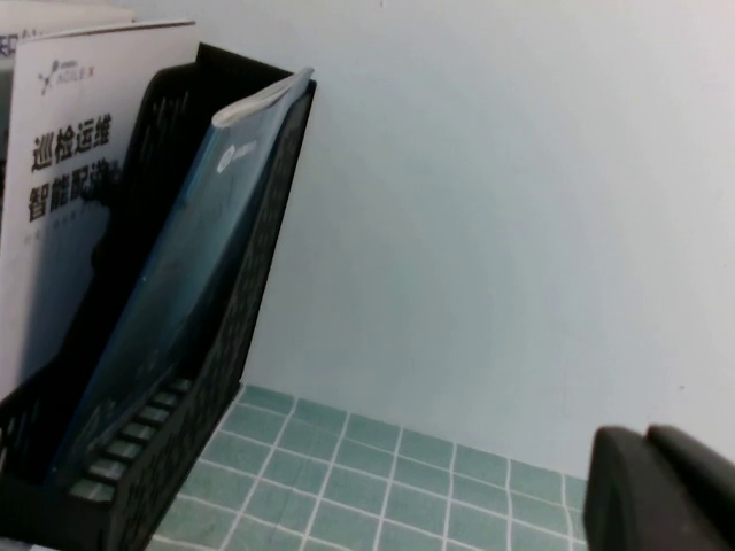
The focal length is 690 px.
Depth to the point at <284, 349>, please. -> 58.7 centimeters
Where in the image can you see a book? -> <184, 287>
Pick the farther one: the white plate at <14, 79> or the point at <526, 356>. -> I can't find the white plate in this picture.
